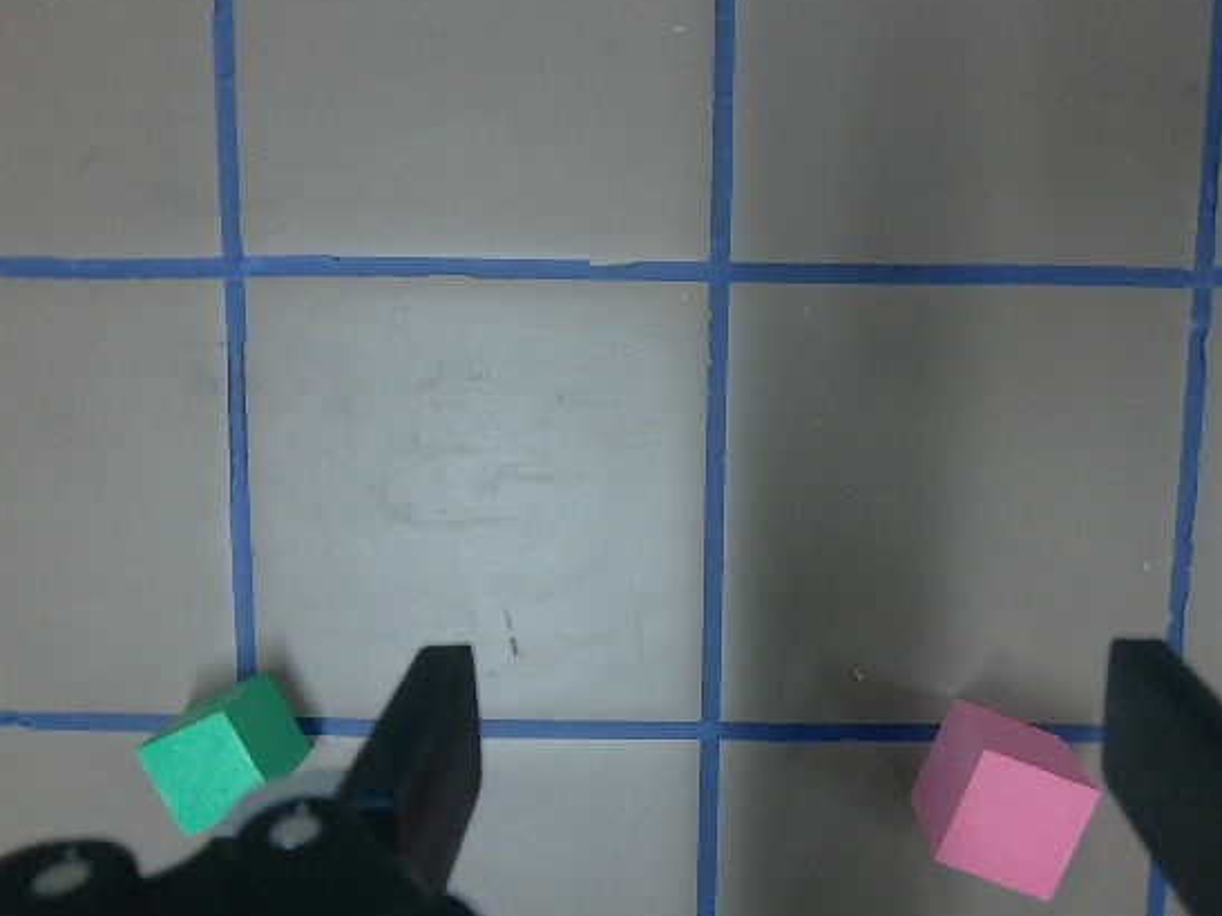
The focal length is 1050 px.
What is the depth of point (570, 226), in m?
0.507
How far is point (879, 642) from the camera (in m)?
0.534
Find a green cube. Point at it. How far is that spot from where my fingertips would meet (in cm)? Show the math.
Where the fingertips would meet: at (790, 663), depth ≈ 15.9 cm
Green cube: at (237, 742), depth ≈ 48.3 cm
Ahead = object depth - fingertip depth = 48.3 - 15.9 = 32.4 cm
Right of the fingertips ≈ -23.2 cm
Down from the fingertips ≈ 11.6 cm
Distance = √(ahead² + right² + down²) = √(32.4² + (-23.2)² + 11.6²) = 41.5 cm
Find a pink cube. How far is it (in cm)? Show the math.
Position in the image: (1001, 794)
Edge pixels: (923, 767), (1081, 834)
Size in pixels = √((1081 - 923)² + (834 - 767)²) = 172 px
Real size ≈ 8.1 cm
Depth = focal length · real size / size in pixels = 1050 · 8.1 / 172 = 49.4 cm
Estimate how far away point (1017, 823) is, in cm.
48.0
